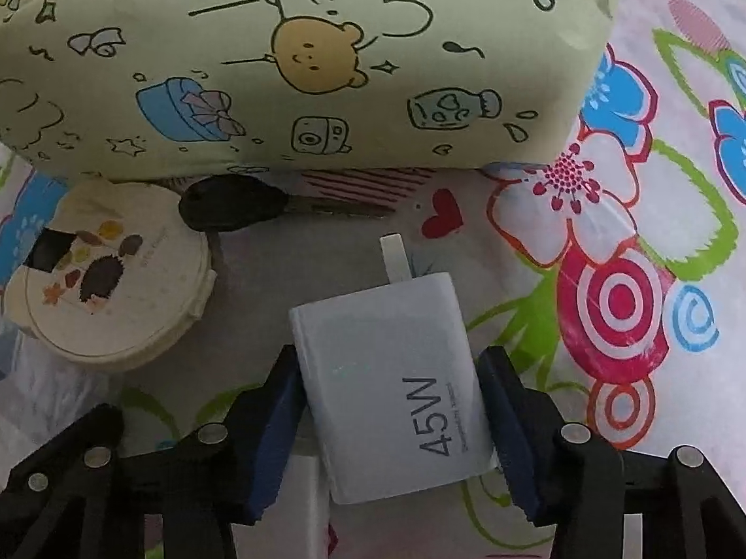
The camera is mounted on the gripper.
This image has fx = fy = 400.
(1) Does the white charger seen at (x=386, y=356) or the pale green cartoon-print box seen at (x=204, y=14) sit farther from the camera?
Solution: The white charger
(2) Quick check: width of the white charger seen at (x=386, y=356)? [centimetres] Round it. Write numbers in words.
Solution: Four centimetres
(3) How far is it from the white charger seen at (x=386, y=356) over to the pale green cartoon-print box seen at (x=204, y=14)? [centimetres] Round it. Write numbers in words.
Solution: Nine centimetres
